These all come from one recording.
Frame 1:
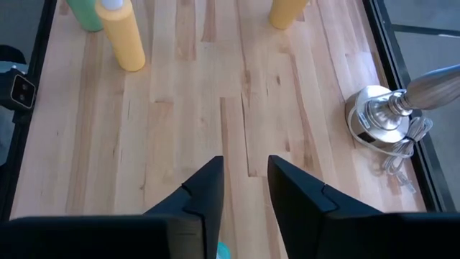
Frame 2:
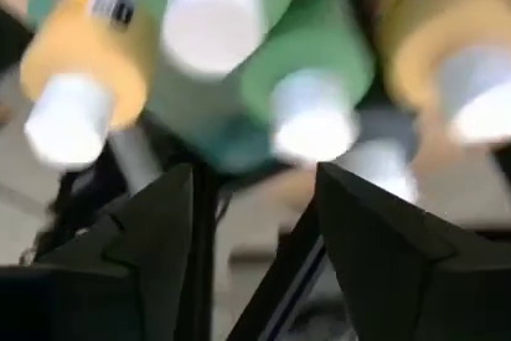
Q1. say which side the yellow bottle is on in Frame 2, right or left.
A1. right

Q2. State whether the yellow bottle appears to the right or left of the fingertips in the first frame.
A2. left

